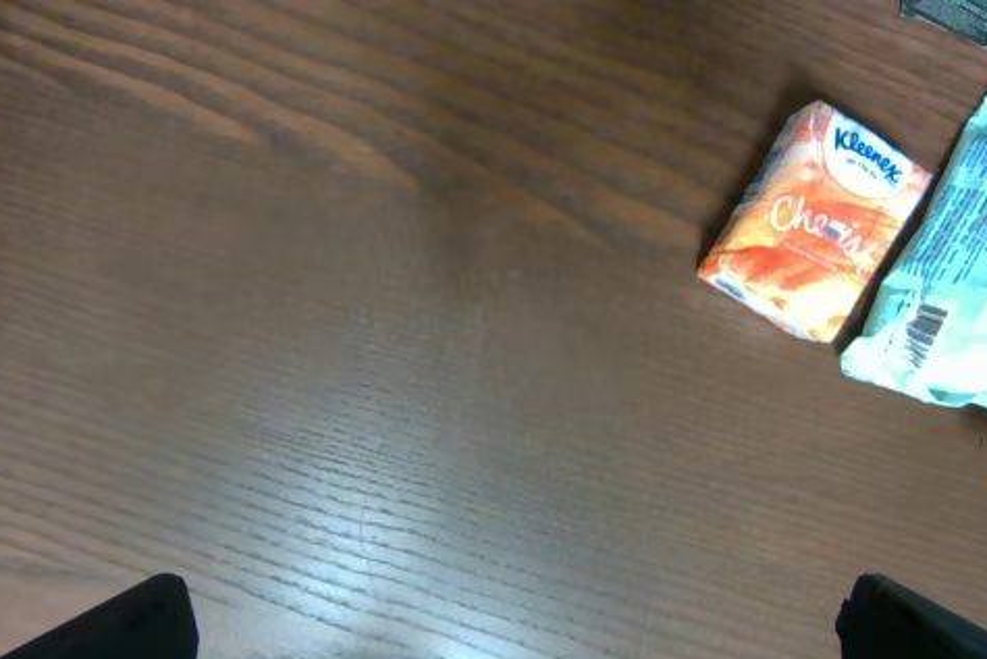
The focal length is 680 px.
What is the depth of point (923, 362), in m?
0.250
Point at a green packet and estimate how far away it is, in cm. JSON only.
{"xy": [971, 331], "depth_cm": 24.4}
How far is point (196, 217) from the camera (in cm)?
25.4
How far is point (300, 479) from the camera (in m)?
0.266
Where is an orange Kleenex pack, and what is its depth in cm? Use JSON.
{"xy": [836, 188], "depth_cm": 24.0}
